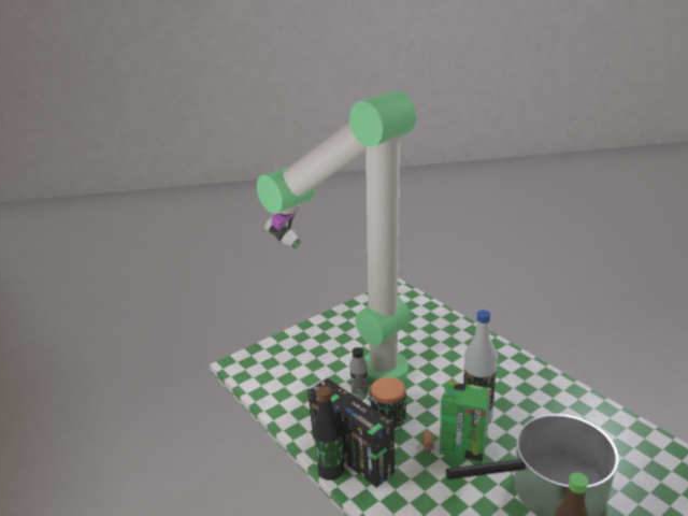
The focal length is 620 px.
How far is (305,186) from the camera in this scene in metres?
1.48

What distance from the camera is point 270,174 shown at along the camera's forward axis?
149.4 centimetres

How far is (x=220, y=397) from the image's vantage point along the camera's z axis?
256.5cm

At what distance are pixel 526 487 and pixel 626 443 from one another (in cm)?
32.3

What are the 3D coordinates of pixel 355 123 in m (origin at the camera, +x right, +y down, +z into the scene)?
(0.024, -0.287, 1.323)

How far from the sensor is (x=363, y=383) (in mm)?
1581

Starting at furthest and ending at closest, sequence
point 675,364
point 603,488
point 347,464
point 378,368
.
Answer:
1. point 675,364
2. point 378,368
3. point 347,464
4. point 603,488

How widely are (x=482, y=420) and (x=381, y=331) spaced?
335mm

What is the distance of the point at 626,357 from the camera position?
8.614ft

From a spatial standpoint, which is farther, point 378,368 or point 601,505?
point 378,368

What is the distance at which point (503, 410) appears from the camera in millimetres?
1534

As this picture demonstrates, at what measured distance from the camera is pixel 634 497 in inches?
50.55

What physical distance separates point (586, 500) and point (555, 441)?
0.639ft

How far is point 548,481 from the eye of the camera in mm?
1196

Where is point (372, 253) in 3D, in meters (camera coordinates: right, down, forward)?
(0.068, -0.012, 1.470)

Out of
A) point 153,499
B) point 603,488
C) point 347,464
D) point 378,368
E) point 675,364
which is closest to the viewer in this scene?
point 603,488

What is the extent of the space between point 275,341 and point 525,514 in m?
0.86

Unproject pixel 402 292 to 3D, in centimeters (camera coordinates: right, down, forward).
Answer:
(19.3, 11.5, 203.8)

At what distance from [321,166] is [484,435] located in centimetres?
70.1

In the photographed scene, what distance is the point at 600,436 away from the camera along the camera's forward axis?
1305 millimetres

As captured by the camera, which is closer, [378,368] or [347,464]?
[347,464]

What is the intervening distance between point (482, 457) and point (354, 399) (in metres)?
0.32

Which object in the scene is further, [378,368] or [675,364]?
[675,364]
